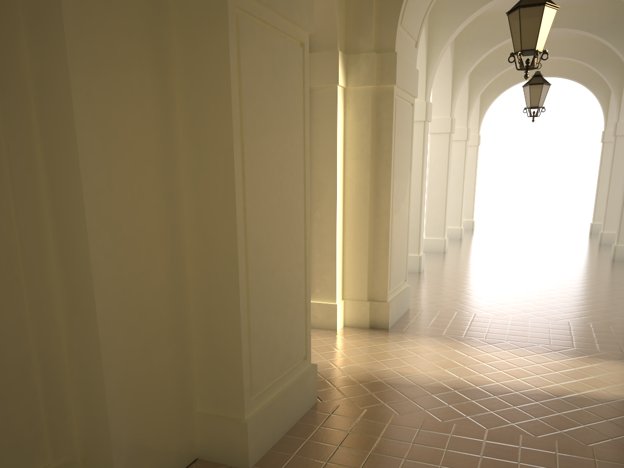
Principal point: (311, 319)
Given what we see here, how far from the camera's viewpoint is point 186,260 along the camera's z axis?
416 cm

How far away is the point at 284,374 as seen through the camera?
5.06 metres

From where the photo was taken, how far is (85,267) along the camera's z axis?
3.29 m

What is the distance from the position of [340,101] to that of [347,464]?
5336mm

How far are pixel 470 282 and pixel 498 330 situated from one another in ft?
12.9

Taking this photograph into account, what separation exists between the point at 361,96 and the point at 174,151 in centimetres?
457

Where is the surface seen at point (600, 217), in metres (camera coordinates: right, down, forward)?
(11.65, -4.12, 21.55)

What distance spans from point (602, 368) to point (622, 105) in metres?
14.4

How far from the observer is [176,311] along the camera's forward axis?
410 cm

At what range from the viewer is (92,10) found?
3.10 m

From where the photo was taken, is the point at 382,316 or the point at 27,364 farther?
the point at 382,316

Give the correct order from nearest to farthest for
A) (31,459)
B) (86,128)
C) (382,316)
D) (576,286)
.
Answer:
(86,128), (31,459), (382,316), (576,286)

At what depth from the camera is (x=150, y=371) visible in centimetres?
388

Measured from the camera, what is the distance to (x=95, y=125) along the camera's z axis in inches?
126

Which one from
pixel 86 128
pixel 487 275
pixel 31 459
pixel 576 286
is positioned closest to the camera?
pixel 86 128

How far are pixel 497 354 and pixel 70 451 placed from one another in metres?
5.45

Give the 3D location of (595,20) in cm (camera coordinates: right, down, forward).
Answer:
(735, -776, 1386)

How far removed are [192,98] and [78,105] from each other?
3.19 ft

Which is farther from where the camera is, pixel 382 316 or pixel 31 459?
pixel 382 316

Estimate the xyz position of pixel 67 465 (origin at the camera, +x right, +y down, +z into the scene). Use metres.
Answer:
(-1.63, 0.98, 3.56)

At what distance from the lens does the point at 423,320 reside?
8.88 metres

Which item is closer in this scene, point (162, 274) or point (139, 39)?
point (139, 39)

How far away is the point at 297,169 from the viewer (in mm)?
4832
